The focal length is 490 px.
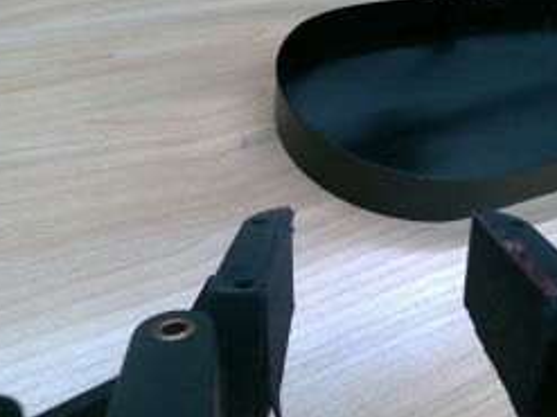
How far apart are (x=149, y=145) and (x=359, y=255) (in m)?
0.121

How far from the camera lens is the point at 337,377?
0.181 metres

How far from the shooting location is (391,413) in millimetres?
172

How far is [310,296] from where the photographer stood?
0.666ft

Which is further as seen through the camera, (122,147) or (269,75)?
(269,75)

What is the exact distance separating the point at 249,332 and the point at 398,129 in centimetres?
21.9

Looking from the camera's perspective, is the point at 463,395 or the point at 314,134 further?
the point at 314,134

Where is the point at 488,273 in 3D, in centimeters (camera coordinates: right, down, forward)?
(3.9, 1.2, 8.8)

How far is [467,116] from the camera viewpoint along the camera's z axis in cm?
28.2

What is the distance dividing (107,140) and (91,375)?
0.124 metres

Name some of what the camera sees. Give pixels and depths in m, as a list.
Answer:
- tray (499, 98): 0.296 m

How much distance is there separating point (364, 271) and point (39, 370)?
0.129 metres

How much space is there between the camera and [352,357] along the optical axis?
186 millimetres

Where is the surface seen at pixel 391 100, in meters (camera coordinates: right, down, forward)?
(0.068, -0.064, 0.288)

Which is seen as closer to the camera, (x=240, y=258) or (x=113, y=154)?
(x=240, y=258)

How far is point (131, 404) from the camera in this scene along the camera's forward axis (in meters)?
0.057

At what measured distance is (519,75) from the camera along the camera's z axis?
31.3 cm

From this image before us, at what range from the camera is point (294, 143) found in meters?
0.246
